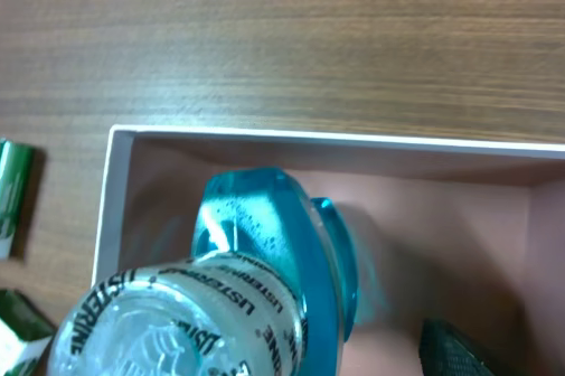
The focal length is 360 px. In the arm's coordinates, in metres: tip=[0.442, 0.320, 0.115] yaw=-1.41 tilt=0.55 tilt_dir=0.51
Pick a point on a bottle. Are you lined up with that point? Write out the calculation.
Bottle: at (218, 326)
Going straight down, the gripper lands at: (305, 333)
Offset right in the image ≈ -0.005 m
Offset up in the image ≈ 0.011 m
Image right, in the arm's axes = (cos(yaw), sin(yaw)) = (cos(-1.41), sin(-1.41)) = (0.160, -0.987)
Image up, in the arm's axes = (-sin(yaw), cos(yaw)) = (0.987, 0.160)
Move = offset right × image right + offset up × image up = -0.005 × (0.160, -0.987) + 0.011 × (0.987, 0.160) = (0.010, 0.007) m
Target = tip + move = (0.442, 0.320) + (0.010, 0.007) = (0.452, 0.327) m
Length of the move = √(0.010² + 0.007²) = 0.012 m
Lined up (within 0.02 m)? 0.012 < 0.02, so yes
